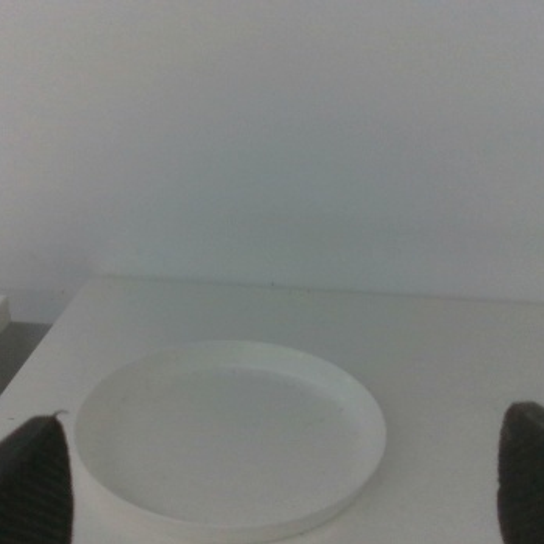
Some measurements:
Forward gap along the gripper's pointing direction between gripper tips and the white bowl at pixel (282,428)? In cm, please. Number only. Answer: 27.6
